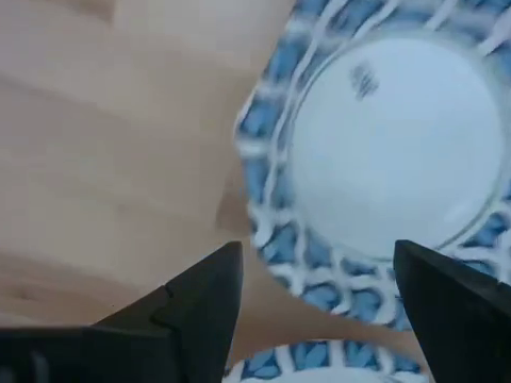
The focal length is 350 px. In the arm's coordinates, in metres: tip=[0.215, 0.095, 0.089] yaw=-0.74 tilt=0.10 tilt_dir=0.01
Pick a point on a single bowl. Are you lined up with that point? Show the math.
Single bowl: pixel (411, 160)
Where the gripper would land: (292, 180)
Offset right in the picture ≈ 0.072 m
Offset up in the picture ≈ 0.009 m
Picture right, in the arm's axes = (cos(yaw), sin(yaw)) = (cos(-0.74), sin(-0.74)) = (0.738, -0.674)
Picture up, in the arm's axes = (-sin(yaw), cos(yaw)) = (0.674, 0.738)
Move = offset right · picture right + offset up · picture up = 0.072 · (0.738, -0.674) + 0.009 · (0.674, 0.738) = (0.059, -0.042) m
Goal = tip + move = (0.215, 0.095) + (0.059, -0.042) = (0.274, 0.053) m
Length of the move = √(0.059² + (-0.042)²) = 0.072 m
Lined up (within 0.02 m)? 0.072 ≥ 0.02, so no
